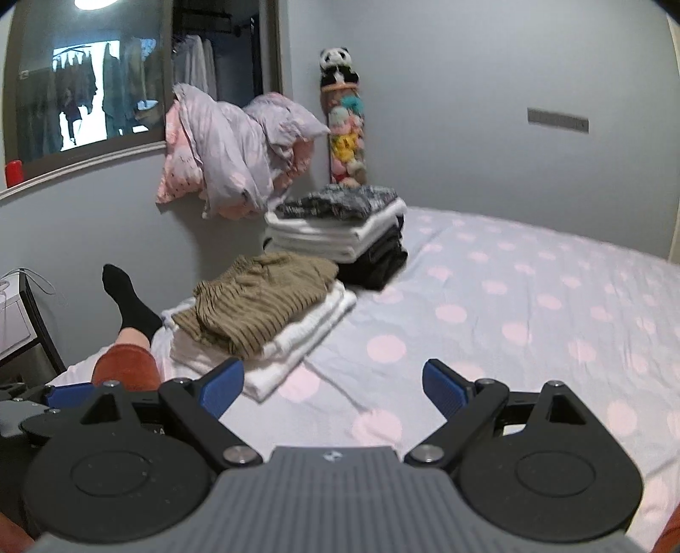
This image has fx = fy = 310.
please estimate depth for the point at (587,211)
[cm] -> 153.6
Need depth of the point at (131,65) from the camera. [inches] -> 44.5
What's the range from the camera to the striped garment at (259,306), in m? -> 0.507
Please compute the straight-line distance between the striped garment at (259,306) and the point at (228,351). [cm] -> 8.9
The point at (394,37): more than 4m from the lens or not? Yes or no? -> no
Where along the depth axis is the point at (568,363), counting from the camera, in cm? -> 46.0
